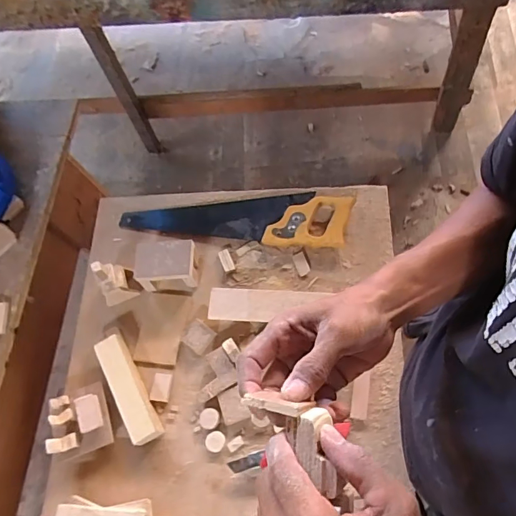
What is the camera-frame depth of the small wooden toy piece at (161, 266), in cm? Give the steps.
Opposite edges: (133, 271), (197, 271)
Physical size parallel to the image plane ≈ 10.6 cm
Apparent size = 197 - 133 = 64 px
Focal length ≈ 430 px
Depth = focal length × physical size / apparent size = 430 × 10.6 / 64 = 71.2 cm
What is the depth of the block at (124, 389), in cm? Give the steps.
Opposite edges: (105, 337), (150, 442)
Physical size parallel to the image plane ≈ 17.4 cm
Apparent size = √((150 - 105)² + (442 - 337)²) = 114 px
Depth = focal length × physical size / apparent size = 430 × 17.4 / 114 = 65.6 cm
